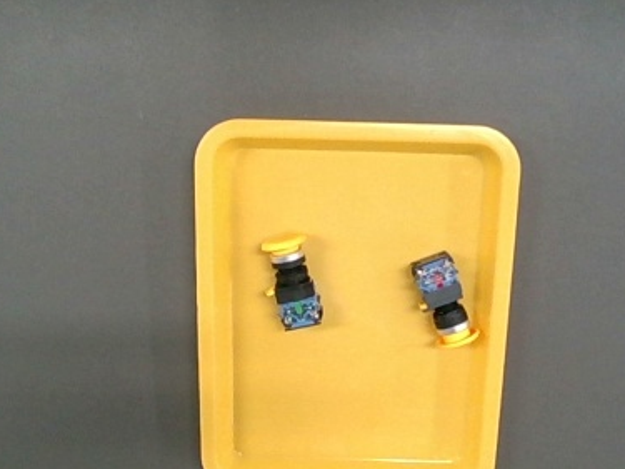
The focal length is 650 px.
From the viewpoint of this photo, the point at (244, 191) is 0.562 meters away.
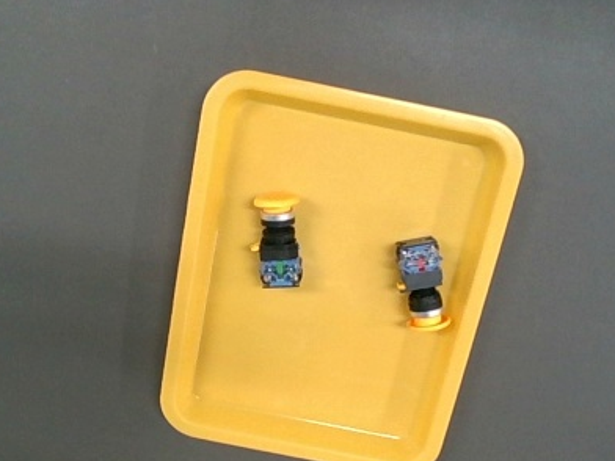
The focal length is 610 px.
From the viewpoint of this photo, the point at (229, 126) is 0.517 meters away.
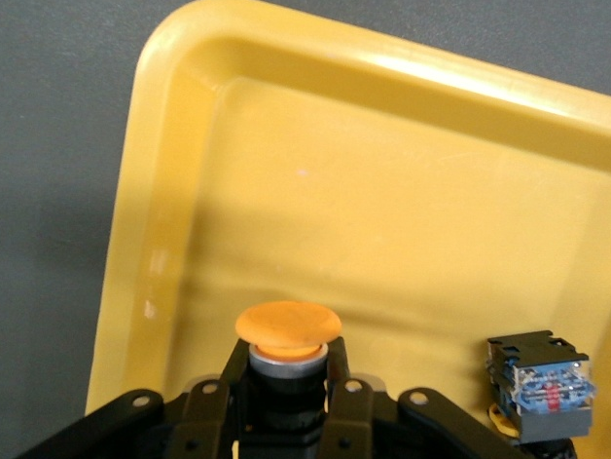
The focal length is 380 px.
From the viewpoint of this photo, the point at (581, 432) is 0.169 meters away.
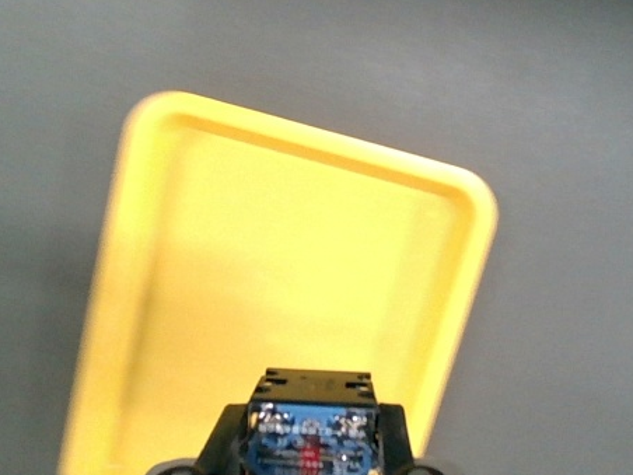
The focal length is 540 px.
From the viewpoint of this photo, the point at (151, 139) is 0.376 meters away.
